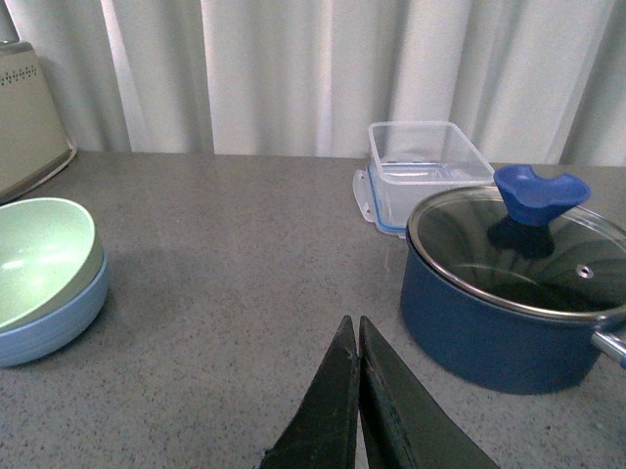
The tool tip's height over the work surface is eighteen centimetres.
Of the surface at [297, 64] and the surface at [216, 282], the surface at [297, 64] is higher.
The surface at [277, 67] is fourteen centimetres above the work surface.
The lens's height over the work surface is twenty-five centimetres.
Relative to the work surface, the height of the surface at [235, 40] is nineteen centimetres.
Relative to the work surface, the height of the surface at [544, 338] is seven centimetres.
